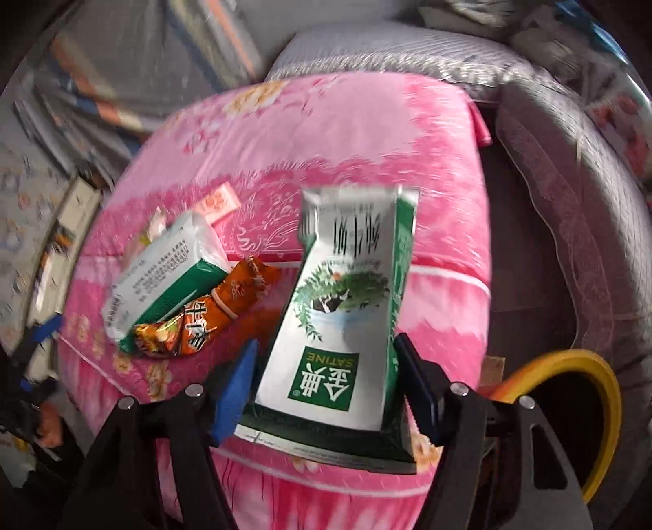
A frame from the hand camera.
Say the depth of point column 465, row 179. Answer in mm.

227

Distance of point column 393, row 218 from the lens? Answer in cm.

12.8

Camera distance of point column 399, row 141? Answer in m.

0.246

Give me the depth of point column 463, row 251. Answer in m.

0.199

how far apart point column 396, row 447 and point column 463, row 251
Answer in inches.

7.0

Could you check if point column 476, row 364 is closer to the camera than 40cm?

yes

